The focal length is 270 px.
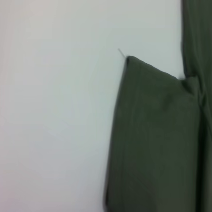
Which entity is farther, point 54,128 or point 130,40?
point 130,40

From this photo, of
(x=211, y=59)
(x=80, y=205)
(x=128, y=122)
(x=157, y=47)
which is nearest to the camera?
(x=80, y=205)

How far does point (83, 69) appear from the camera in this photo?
0.225m

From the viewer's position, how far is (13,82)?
0.605 feet

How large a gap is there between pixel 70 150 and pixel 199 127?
15.7 cm

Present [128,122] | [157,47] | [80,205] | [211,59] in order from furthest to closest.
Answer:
[211,59]
[157,47]
[128,122]
[80,205]

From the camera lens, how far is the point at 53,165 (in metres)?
0.183

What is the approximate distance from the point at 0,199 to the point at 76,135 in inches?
2.70

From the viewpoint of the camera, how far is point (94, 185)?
0.649 feet

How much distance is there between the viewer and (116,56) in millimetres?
253

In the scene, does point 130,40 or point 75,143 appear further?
point 130,40

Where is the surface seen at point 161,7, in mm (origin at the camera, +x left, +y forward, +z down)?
(-65, 323, -117)

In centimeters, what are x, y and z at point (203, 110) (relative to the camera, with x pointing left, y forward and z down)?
(-10.6, 30.2, 0.5)

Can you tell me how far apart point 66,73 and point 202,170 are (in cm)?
16.5

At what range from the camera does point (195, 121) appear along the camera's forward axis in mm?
290

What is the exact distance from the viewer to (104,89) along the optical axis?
23.2 cm

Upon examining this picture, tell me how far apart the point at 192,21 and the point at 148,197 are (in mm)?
236

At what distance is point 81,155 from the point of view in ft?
0.652

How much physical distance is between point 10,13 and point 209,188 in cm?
23.3

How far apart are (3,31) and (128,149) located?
0.133 metres

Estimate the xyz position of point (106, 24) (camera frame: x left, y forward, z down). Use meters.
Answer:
(-0.001, 0.259, -0.078)

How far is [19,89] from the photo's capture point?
185 mm

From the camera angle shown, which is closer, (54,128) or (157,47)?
(54,128)
